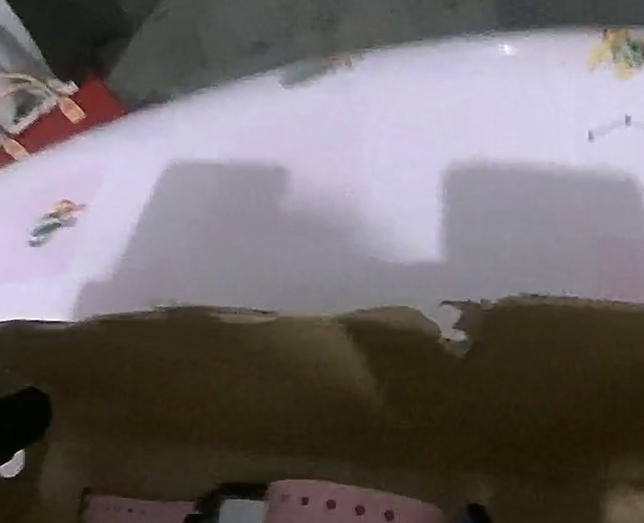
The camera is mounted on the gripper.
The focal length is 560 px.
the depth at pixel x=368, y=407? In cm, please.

Around 14.2 centimetres.

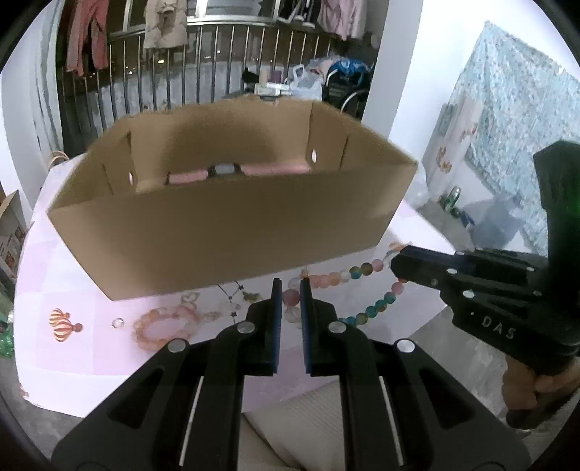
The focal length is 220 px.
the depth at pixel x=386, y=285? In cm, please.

Around 20.2 centimetres.

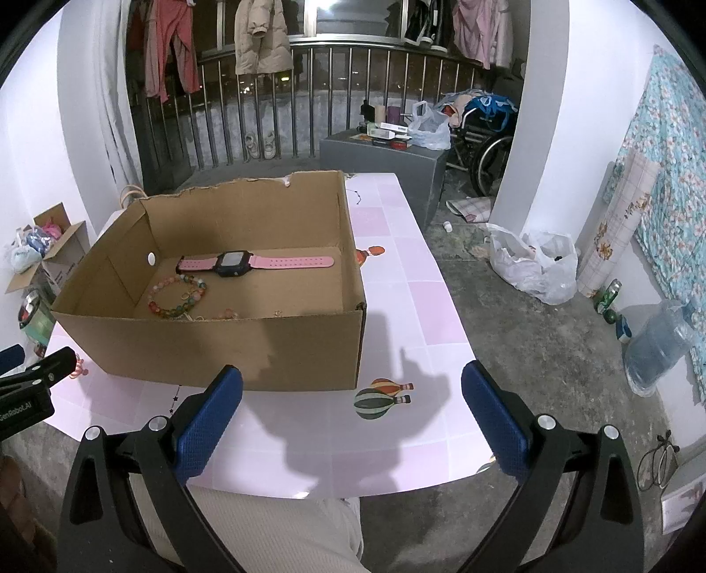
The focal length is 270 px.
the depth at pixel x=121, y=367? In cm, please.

Around 19.7 centimetres.

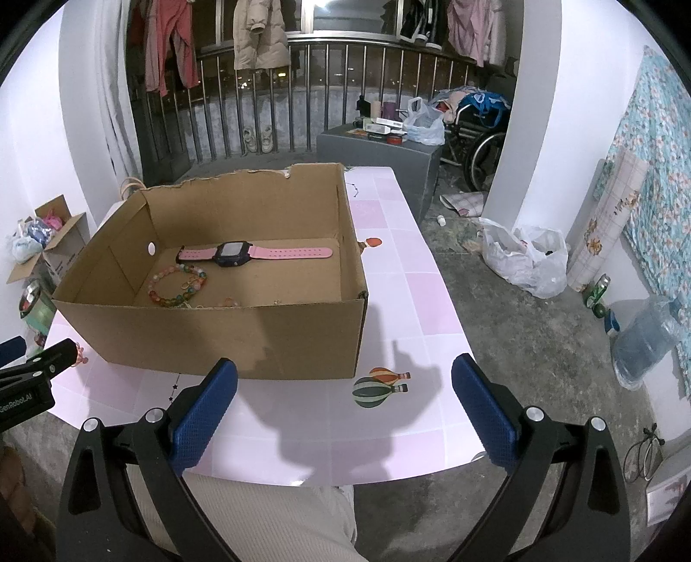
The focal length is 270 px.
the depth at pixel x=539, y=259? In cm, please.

Around 94.7 centimetres.

